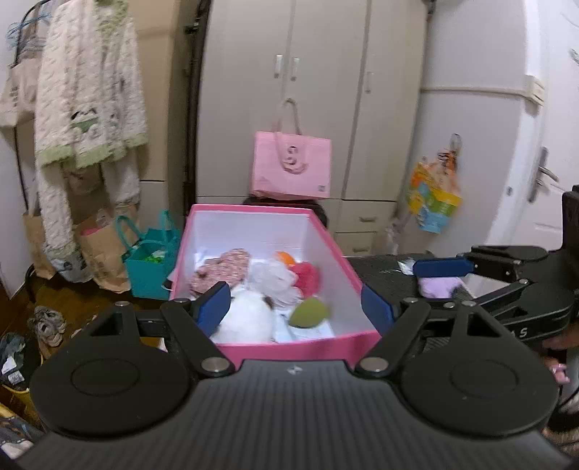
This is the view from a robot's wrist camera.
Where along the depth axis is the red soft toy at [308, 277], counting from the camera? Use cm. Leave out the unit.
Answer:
40.5
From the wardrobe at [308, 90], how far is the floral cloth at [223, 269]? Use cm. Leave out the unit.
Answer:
95.7
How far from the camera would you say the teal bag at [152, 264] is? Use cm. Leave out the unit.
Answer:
89.9
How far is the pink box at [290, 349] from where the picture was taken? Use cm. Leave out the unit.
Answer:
20.9
